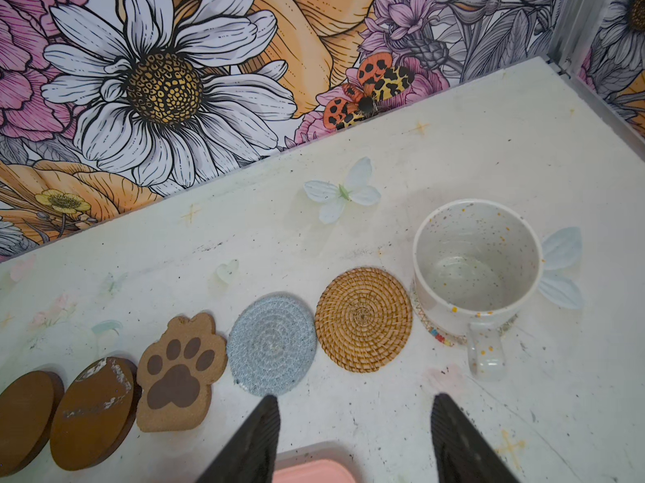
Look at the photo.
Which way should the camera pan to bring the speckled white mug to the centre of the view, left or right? right
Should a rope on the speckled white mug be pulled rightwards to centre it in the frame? no
